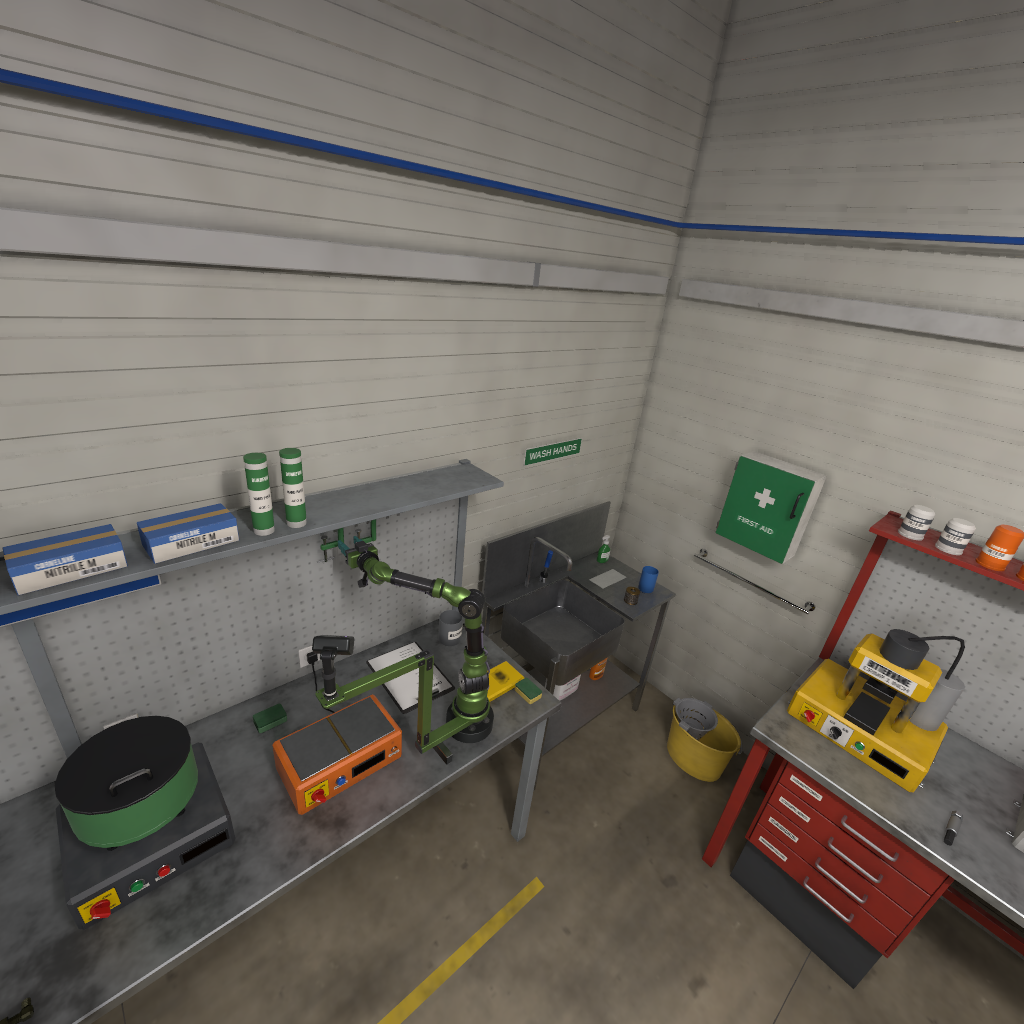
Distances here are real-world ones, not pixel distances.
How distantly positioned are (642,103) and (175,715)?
9.328ft

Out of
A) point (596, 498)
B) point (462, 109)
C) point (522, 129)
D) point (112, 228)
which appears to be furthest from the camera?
point (596, 498)

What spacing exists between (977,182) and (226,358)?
98.12 inches

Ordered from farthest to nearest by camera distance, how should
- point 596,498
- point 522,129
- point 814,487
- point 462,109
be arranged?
point 596,498 → point 814,487 → point 522,129 → point 462,109

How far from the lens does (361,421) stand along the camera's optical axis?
71.27 inches

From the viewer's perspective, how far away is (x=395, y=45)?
1422 millimetres

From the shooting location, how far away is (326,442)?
1.756m

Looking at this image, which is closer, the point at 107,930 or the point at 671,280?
the point at 107,930

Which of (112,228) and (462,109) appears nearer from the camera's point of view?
(112,228)

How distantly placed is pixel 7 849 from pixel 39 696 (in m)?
0.387

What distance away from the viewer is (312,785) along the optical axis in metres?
1.478

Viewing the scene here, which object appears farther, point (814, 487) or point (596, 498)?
point (596, 498)

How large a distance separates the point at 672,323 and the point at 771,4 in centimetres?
123.5

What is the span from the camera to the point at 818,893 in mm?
1968

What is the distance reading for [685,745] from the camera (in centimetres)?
273.7

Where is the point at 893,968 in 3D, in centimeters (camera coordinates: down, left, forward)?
(183.9, -153.7, 207.6)

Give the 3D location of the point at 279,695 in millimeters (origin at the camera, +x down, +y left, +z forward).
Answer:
(670, 849, 1883)

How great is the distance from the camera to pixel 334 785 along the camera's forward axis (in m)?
1.541

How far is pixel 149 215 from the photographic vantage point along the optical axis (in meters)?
1.233

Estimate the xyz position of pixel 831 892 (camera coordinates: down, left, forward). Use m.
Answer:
(1.422, -1.194, 1.926)

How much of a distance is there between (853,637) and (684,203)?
2151 mm

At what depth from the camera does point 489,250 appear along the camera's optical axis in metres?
1.879

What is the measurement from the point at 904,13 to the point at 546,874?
3.557 m
